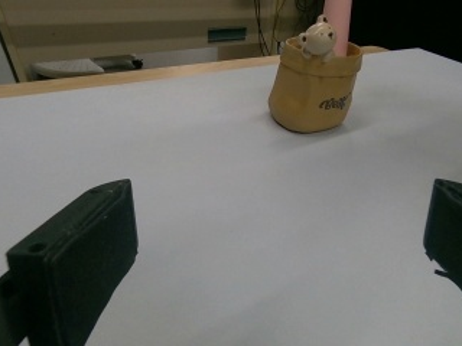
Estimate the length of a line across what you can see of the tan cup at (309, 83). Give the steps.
True span ≈ 7.5 cm
Edges: (277, 75), (351, 95)
Span in the image = √((351 − 277)² + (95 − 75)²) = 77 px
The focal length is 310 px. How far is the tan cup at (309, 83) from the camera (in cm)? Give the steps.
Distance from the camera = focal length × true span / span in the image = 310 × 7.5 / 77 = 30.2 cm
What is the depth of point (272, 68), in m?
0.472
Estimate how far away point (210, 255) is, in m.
0.189
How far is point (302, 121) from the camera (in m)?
0.306
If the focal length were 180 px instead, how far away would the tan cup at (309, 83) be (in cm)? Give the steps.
Distance from the camera = focal length × true span / span in the image = 180 × 7.5 / 77 = 17.5 cm
